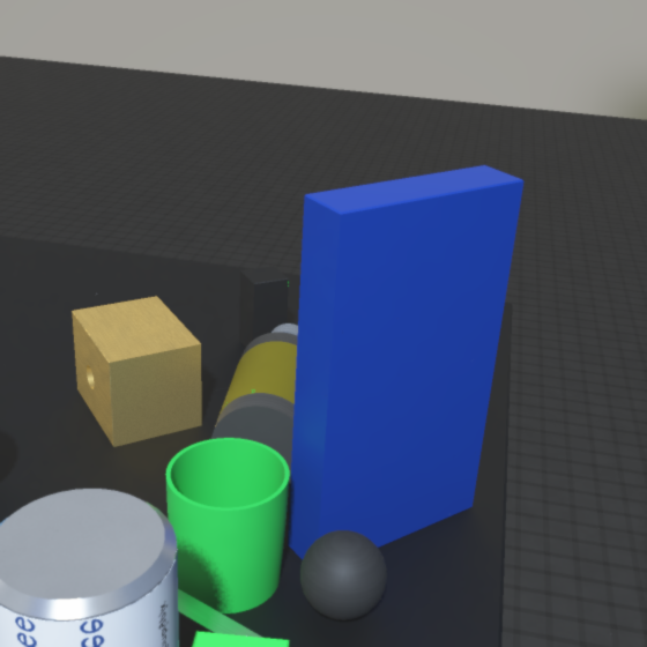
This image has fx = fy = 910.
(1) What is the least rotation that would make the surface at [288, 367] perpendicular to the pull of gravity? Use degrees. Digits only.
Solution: 19
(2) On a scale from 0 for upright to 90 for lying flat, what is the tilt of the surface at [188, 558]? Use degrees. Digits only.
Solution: 2
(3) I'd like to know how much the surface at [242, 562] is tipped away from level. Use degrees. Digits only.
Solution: 88
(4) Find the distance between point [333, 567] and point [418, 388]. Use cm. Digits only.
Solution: 10.0
